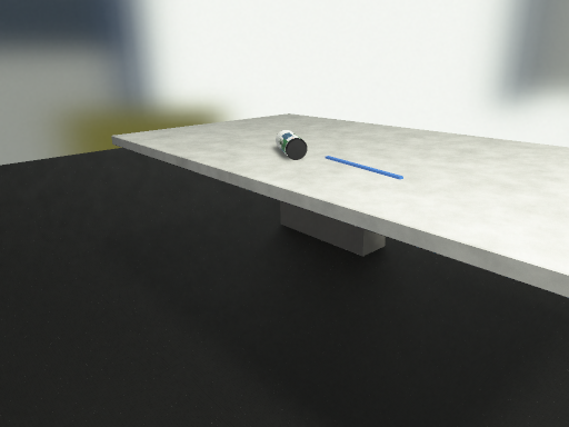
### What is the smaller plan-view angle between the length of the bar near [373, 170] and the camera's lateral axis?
57°.

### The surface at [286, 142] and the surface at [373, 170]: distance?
9 in.

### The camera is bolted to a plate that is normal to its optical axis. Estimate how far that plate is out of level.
70°.

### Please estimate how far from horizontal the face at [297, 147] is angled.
89°.

